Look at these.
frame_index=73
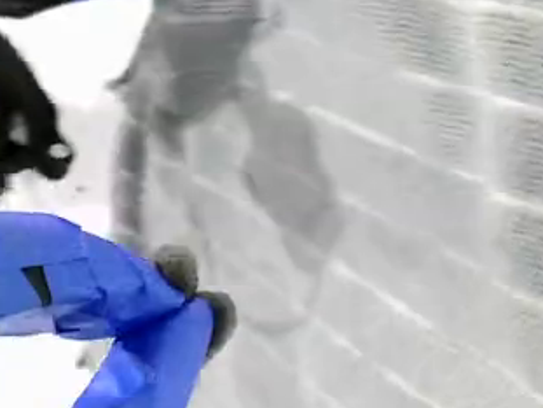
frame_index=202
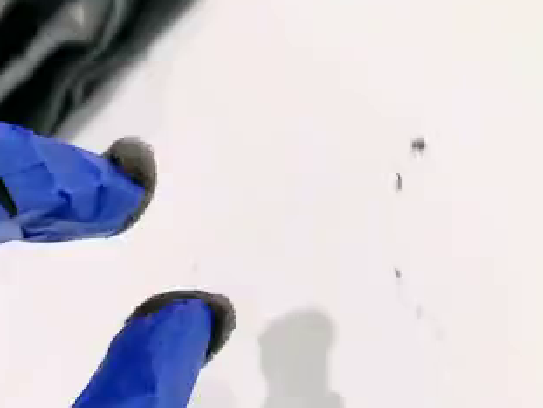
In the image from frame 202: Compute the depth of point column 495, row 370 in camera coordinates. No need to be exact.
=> 13 centimeters
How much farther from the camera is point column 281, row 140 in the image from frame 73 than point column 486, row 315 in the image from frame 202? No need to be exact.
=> 19 centimeters
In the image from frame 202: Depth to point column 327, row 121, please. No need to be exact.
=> 19 centimeters
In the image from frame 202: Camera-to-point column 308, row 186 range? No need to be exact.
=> 18 centimeters
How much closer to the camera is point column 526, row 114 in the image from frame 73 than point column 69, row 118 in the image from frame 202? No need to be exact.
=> 5 centimeters
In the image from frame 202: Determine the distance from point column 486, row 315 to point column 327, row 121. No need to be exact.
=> 7 centimeters
